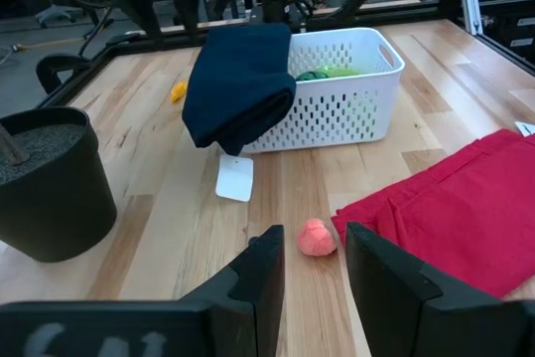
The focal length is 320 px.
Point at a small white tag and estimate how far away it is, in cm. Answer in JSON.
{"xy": [234, 184], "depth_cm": 32.3}
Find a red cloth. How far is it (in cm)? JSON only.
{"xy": [490, 213], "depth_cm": 26.6}
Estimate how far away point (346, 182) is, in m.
0.328
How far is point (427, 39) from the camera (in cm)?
60.4
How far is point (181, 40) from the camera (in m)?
0.706
